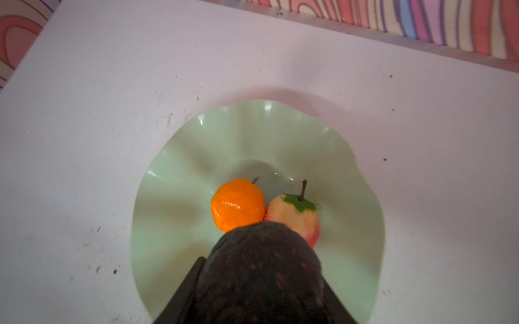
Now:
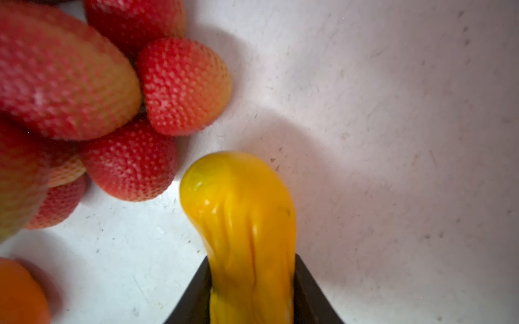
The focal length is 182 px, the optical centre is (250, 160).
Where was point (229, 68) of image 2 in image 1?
out of view
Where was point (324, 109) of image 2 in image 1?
out of view
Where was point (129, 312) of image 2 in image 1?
out of view
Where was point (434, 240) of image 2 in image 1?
out of view
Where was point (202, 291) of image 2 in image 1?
on the gripper
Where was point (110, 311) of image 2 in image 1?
out of view
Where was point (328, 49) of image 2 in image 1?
out of view
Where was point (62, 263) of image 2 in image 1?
out of view
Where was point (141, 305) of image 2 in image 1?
out of view
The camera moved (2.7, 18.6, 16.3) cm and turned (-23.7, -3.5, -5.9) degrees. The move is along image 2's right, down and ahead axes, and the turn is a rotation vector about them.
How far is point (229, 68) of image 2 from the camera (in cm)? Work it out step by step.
Match in image 1: out of view, so can't triangulate
Depth ≈ 9.2 cm
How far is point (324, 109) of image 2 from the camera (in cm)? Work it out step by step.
Match in image 1: out of view, so can't triangulate
Depth ≈ 8.9 cm
